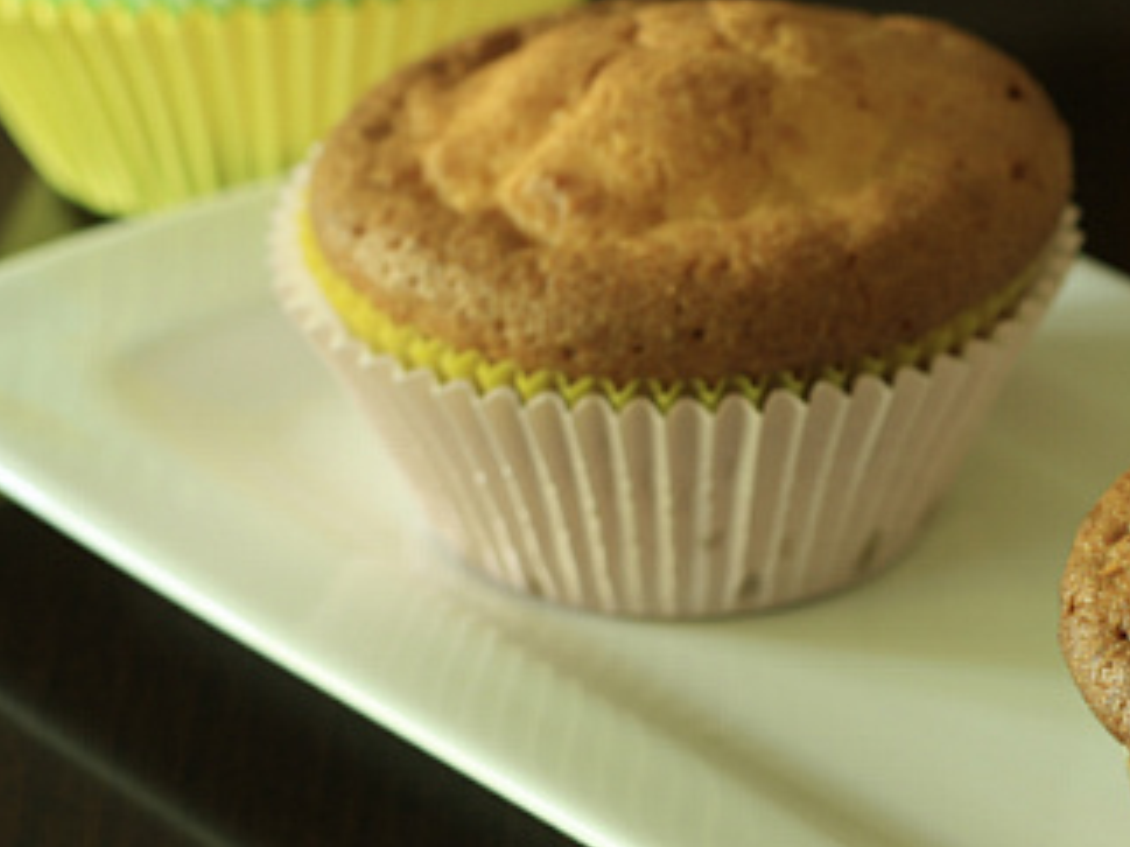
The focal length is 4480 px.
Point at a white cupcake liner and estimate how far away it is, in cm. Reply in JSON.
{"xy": [676, 467], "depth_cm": 44.5}
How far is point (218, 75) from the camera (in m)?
0.52
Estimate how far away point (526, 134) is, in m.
0.45
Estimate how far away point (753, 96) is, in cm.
44.7
